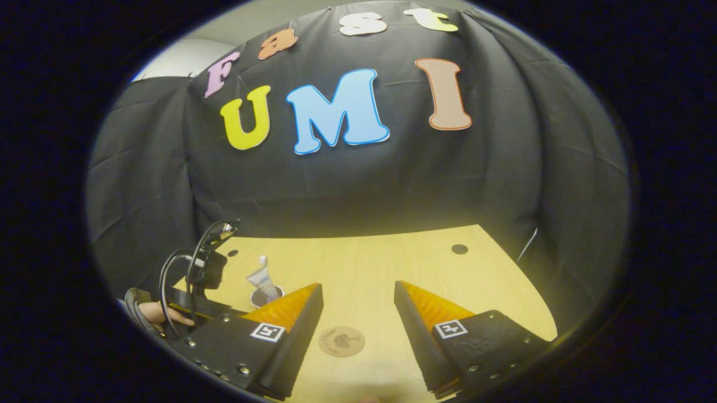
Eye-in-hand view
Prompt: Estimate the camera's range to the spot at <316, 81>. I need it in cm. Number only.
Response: 53.0

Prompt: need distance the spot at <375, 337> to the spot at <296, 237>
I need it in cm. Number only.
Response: 60.6

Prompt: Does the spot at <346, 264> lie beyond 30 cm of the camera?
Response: Yep

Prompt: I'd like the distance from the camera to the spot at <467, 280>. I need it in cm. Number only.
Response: 35.8

